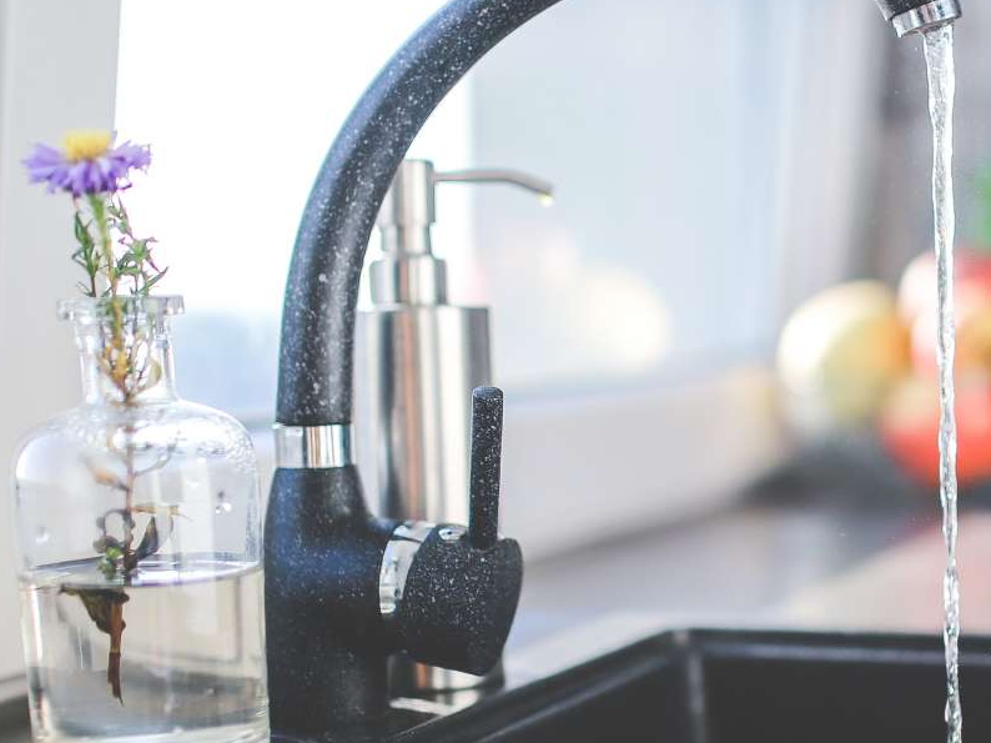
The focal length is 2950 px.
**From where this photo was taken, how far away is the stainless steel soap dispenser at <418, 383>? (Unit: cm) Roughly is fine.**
The depth is 97 centimetres.

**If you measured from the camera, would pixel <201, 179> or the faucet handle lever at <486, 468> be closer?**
The closer one is the faucet handle lever at <486, 468>.

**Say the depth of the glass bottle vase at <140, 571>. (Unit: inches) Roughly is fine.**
I'd estimate 33 inches.

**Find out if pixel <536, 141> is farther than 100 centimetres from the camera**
yep

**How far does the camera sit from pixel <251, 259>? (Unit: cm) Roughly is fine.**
About 116 centimetres.

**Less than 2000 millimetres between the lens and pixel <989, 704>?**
yep

